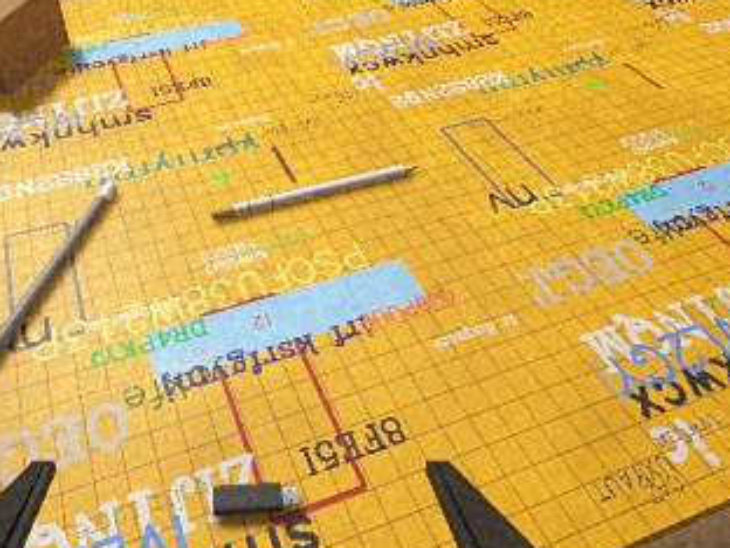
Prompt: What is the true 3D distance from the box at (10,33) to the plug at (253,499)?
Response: 36.8 cm

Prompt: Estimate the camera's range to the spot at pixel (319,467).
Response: 25.3 cm

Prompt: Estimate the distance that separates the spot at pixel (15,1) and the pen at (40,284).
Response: 24.7 cm

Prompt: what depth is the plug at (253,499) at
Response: 23.1 cm

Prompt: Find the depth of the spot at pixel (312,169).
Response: 37.0 cm

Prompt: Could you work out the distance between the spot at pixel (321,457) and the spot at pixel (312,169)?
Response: 19.0 cm

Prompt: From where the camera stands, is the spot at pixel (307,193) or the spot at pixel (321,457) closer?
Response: the spot at pixel (321,457)

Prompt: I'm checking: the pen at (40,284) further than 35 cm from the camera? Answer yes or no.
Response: no

